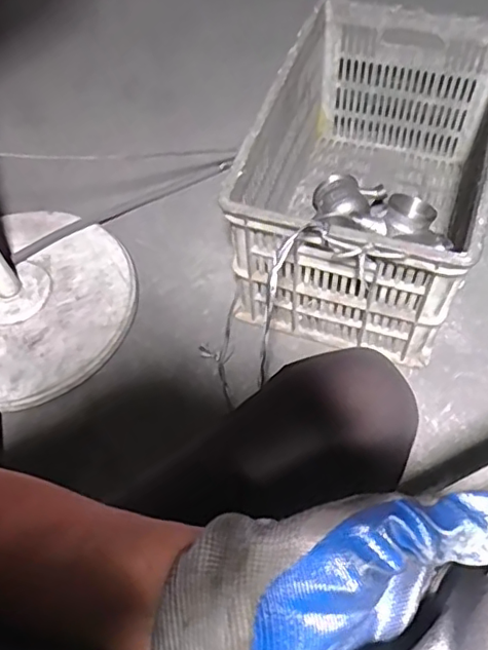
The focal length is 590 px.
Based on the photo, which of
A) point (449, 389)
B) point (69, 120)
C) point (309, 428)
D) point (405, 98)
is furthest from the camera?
point (69, 120)

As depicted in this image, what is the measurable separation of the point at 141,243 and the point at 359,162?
0.420m

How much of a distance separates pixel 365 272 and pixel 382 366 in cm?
32.4

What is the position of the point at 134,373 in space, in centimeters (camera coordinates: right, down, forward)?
(-16.8, 7.4, 89.5)

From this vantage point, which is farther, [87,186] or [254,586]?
[87,186]

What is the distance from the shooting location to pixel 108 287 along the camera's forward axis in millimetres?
943

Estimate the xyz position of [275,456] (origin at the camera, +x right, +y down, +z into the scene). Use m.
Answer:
(0.021, 0.088, 0.389)

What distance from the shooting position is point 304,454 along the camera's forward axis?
1.283 feet

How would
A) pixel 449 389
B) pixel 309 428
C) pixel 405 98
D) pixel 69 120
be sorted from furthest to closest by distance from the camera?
pixel 69 120, pixel 405 98, pixel 449 389, pixel 309 428

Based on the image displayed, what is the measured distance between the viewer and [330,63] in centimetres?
97.8

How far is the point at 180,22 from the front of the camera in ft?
3.969

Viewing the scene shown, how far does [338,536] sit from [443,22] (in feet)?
2.887

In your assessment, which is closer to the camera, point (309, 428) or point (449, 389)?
point (309, 428)

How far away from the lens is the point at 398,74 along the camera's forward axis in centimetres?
96.1

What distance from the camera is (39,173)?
1.035m

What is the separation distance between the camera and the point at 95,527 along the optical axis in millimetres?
259

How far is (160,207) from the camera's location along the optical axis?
1.069 m

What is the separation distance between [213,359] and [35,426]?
0.924ft

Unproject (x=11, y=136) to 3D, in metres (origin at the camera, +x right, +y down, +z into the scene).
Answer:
(-0.458, -0.372, 1.176)

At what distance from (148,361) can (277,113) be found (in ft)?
1.335

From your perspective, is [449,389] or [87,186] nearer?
[449,389]

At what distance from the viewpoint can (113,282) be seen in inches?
37.28

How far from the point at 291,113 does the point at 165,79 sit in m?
0.459
